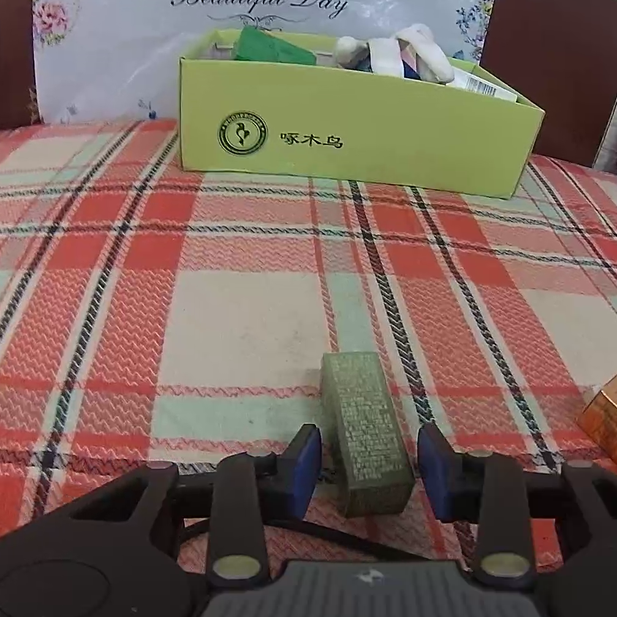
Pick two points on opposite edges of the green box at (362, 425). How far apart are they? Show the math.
True size ≈ 5.9 cm
Opposite edges: (346, 352), (382, 514)
Size in the image = √((382 − 346)² + (514 − 352)²) = 166 px
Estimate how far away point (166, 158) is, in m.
0.316
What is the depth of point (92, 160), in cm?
30.0
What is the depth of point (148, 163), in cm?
30.7
